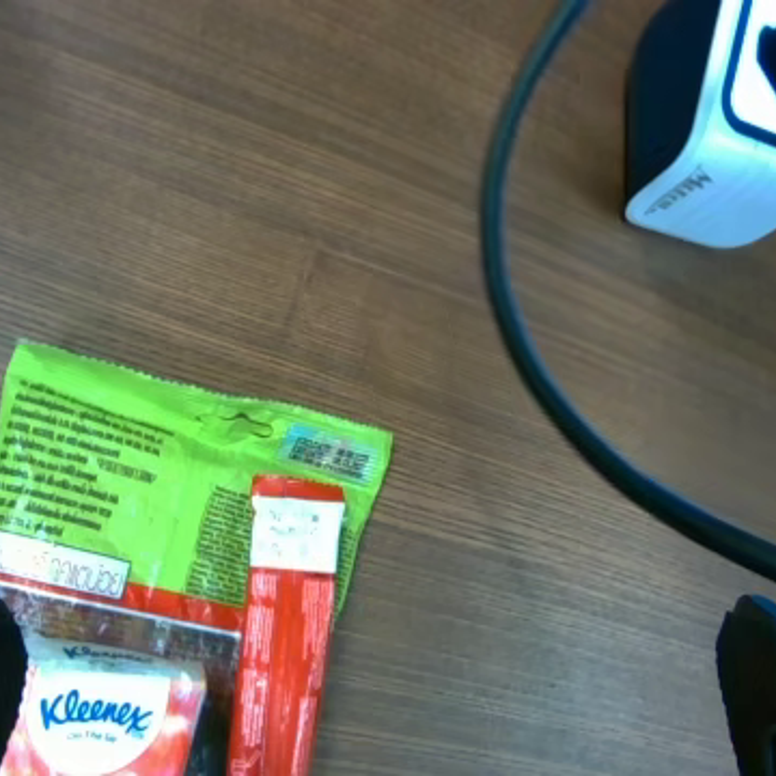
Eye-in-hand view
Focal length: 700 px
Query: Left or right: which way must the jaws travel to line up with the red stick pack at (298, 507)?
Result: Easy: left.
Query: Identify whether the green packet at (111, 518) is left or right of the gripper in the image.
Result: Confirmed: left.
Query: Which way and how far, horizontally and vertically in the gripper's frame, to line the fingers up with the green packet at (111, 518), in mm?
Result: To line the gripper up with the green packet at (111, 518) in its own frame, it should move 85 mm left and 66 mm down.
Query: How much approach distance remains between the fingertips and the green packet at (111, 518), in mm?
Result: Looks like 115 mm.
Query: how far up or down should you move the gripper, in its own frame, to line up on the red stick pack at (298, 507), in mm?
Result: In the gripper frame, the vertical correction needed to align with the red stick pack at (298, 507) is 73 mm down.
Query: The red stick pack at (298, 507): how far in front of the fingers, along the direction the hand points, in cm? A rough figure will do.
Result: The red stick pack at (298, 507) is 13 cm ahead.
